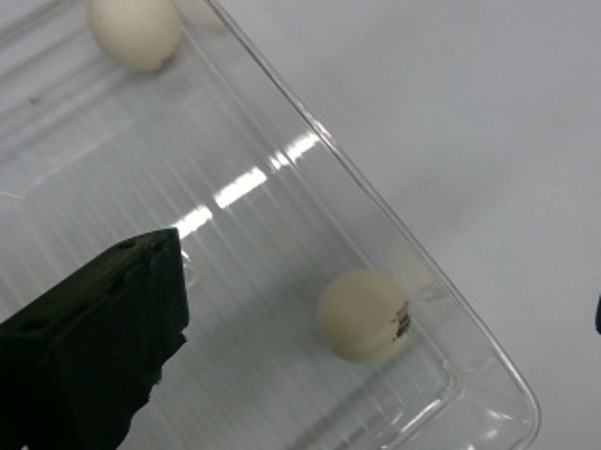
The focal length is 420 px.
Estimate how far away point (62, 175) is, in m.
0.208
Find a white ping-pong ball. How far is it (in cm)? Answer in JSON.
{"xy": [363, 314], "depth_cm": 16.8}
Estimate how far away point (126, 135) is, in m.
0.213
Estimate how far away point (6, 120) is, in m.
0.211
